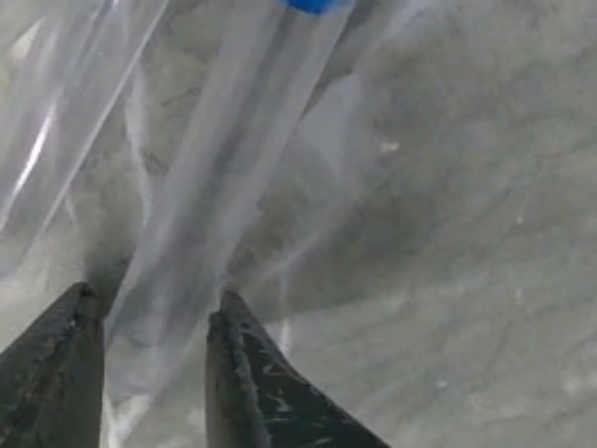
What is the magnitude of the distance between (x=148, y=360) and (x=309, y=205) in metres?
0.039

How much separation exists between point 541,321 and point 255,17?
0.067m

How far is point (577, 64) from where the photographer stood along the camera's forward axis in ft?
0.431

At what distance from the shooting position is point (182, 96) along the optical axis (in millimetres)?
131

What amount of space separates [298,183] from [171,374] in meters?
0.041

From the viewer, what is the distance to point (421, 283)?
151 mm

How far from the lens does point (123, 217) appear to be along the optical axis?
0.141 meters

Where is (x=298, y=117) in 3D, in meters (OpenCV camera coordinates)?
(0.000, -0.014, 0.133)

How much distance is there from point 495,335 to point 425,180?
0.031 m

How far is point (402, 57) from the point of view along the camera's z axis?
0.426ft

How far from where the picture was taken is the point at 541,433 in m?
0.169

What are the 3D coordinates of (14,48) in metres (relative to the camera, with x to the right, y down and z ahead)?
(-0.037, -0.023, 0.125)

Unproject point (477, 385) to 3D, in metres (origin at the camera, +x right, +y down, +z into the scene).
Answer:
(0.028, 0.026, 0.163)

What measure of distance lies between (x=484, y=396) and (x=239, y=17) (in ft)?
0.253

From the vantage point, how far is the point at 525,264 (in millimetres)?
150

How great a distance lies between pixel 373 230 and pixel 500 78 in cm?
2.9

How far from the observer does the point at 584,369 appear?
162mm

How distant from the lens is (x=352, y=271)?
149 millimetres
